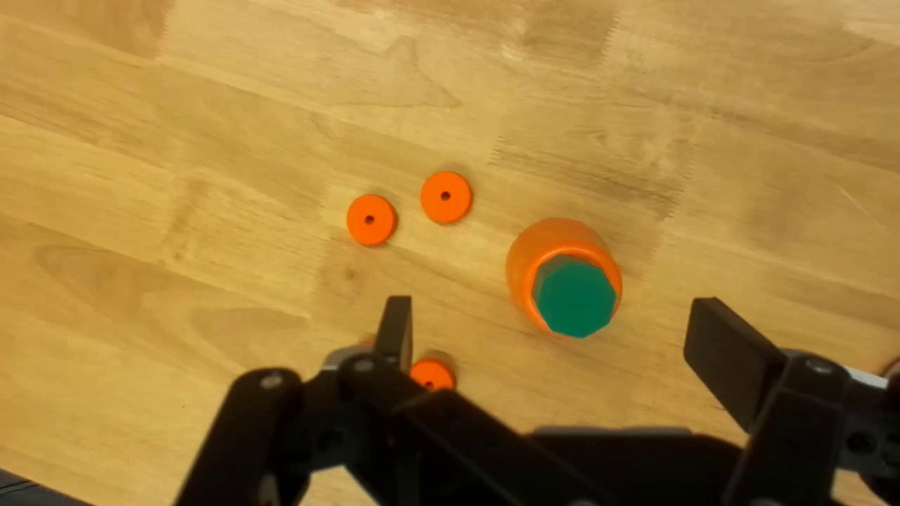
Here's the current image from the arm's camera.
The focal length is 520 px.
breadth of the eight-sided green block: 3.9 cm
